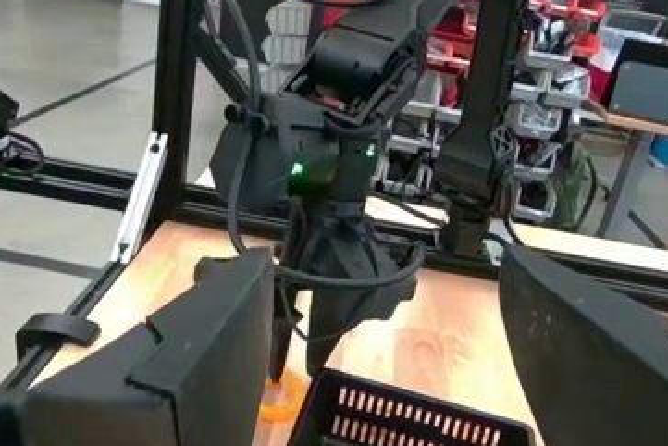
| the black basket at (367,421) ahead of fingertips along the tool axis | 0.249m |
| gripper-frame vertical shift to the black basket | down 0.272m |
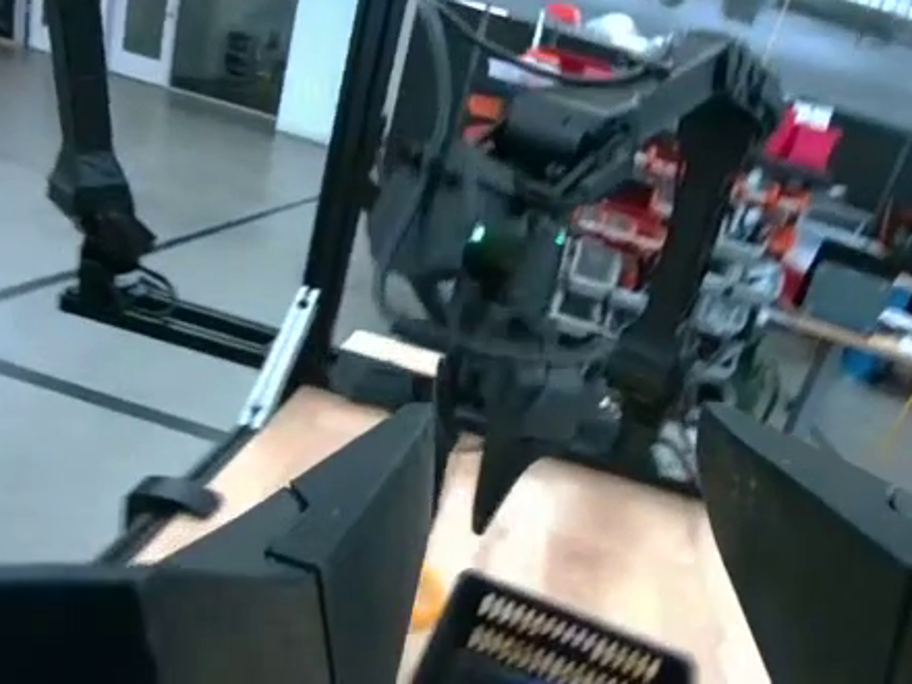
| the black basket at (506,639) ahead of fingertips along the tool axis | 0.238m |
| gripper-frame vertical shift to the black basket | down 0.296m |
